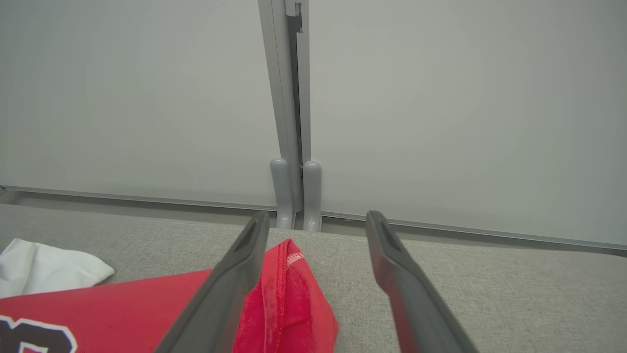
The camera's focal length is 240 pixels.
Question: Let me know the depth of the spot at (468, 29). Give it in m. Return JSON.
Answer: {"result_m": 0.298}

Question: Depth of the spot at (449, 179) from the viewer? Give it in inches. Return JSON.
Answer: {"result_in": 18.7}

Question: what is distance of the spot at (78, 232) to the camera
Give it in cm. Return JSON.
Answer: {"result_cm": 24.7}

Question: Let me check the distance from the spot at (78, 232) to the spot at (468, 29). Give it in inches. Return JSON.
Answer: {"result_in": 20.2}

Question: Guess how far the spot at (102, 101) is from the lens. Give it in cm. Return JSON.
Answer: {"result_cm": 45.2}

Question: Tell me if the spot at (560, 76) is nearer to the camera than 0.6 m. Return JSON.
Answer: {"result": true}

